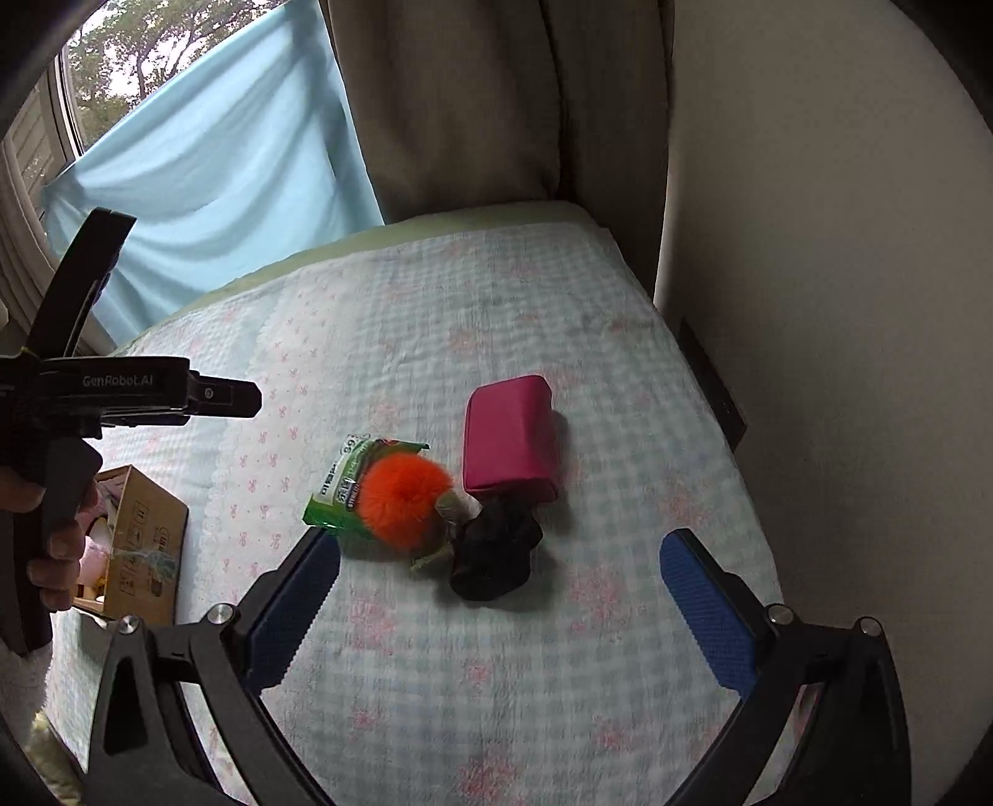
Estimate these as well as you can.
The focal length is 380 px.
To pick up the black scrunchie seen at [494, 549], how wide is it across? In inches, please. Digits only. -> 2.1
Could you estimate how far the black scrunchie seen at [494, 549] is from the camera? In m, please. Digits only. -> 0.230
